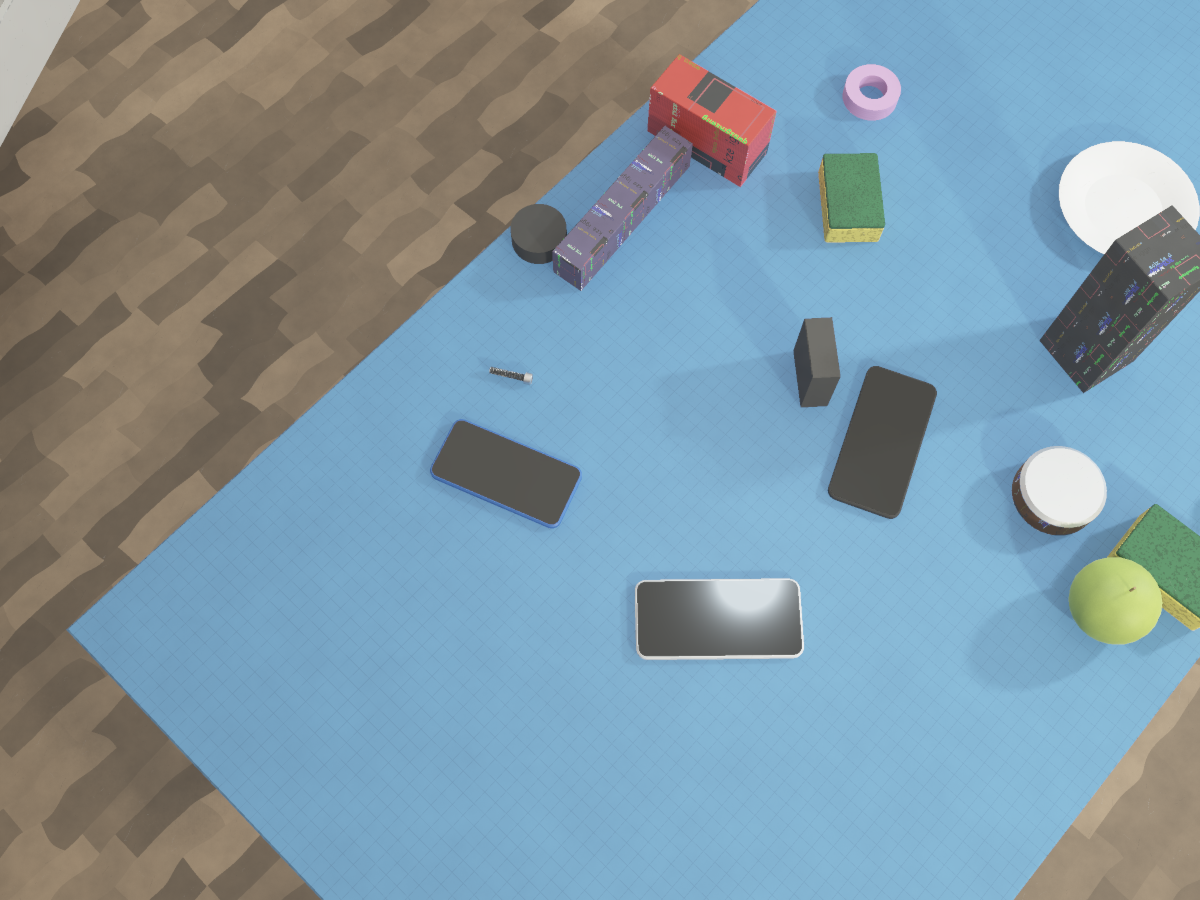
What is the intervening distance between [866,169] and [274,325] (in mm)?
1049

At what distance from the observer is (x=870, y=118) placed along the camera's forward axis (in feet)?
4.747

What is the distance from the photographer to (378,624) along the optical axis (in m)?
1.238

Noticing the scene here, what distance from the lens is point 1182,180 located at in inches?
55.35

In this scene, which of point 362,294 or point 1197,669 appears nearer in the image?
point 1197,669

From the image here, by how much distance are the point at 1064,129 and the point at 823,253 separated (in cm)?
32.5

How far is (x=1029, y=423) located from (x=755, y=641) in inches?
14.65

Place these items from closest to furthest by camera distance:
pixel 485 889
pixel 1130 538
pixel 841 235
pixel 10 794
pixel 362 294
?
pixel 485 889 < pixel 1130 538 < pixel 841 235 < pixel 10 794 < pixel 362 294

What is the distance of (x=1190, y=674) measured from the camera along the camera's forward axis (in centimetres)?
186.2

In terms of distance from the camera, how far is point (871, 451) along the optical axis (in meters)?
1.298

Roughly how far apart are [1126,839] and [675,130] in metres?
1.161

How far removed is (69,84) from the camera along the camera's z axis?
2209 millimetres

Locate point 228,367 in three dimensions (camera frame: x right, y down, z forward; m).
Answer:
(-0.585, -0.130, 2.021)

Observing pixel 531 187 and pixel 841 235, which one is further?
pixel 531 187

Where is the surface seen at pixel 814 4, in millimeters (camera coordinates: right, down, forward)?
(252, -523, 1507)

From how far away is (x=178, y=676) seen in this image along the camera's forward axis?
3.999 ft

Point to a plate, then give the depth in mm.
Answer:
(1122,191), 1415 mm

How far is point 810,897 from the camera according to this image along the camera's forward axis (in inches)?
45.40
